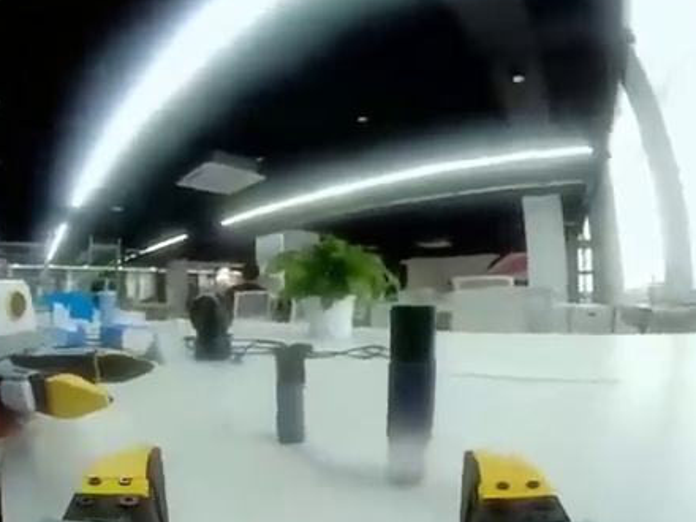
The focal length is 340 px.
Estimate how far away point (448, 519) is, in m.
0.155
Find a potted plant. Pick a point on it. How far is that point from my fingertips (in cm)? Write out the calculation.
Where the fingertips would meet: pixel (353, 430), depth ~ 12.8 cm
Potted plant: pixel (332, 272), depth ~ 93.2 cm
Forward = object depth - fingertip depth = 93.2 - 12.8 = 80.4 cm
Right of the fingertips ~ 0.9 cm
Down from the fingertips ~ -11.3 cm
Distance = sqrt(forward**2 + right**2 + down**2) = sqrt(80.4**2 + 0.9**2 + (-11.3)**2) = 81.2 cm
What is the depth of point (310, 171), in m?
3.933
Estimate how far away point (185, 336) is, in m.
0.924
